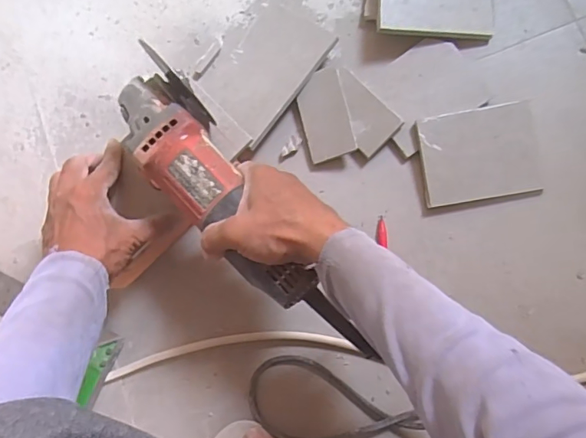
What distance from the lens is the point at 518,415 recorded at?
0.242m

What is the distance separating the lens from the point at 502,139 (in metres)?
0.487

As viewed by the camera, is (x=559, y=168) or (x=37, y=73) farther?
(x=37, y=73)

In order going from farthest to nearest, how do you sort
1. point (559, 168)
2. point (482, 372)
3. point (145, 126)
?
point (559, 168), point (145, 126), point (482, 372)

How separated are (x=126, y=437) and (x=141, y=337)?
1.136 feet

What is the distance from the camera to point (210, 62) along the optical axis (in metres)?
0.547

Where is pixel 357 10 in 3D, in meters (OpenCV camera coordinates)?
(0.071, -0.232, 0.531)

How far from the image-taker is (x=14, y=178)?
57.0 centimetres

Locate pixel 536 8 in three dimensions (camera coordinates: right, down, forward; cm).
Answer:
(25.6, -22.2, 50.3)

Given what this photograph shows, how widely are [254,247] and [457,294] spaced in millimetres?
243

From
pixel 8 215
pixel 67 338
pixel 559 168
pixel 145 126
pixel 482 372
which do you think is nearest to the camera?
pixel 482 372

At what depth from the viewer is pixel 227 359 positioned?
0.520 metres

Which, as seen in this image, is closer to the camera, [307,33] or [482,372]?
[482,372]

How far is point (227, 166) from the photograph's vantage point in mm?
409

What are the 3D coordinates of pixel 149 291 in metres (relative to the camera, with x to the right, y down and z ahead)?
(-0.161, 0.081, 0.536)

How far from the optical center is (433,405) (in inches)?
11.02

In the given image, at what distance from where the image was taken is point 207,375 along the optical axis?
52.2 cm

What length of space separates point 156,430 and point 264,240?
295mm

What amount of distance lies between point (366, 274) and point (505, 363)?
0.314ft

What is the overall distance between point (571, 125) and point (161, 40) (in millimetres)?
455

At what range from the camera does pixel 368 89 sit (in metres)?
0.510

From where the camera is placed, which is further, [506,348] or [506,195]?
[506,195]

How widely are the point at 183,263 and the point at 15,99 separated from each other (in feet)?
0.962
